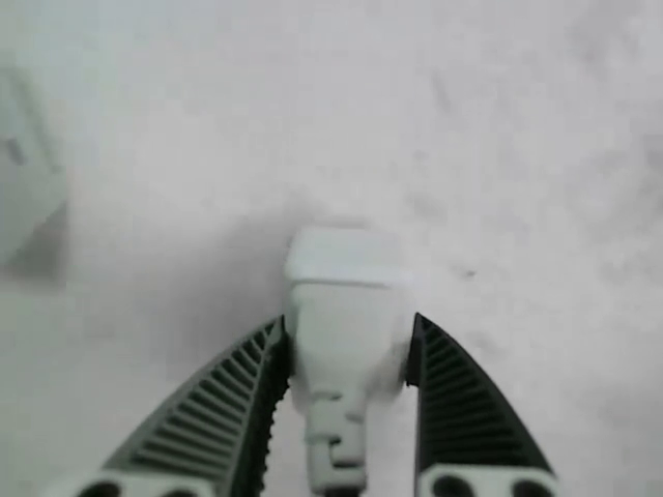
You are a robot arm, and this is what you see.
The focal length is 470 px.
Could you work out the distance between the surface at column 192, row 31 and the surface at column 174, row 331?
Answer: around 3.3 inches
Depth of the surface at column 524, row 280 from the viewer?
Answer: around 5.4 inches
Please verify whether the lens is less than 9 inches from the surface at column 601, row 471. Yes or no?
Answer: yes
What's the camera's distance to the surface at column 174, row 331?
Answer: around 5.6 inches
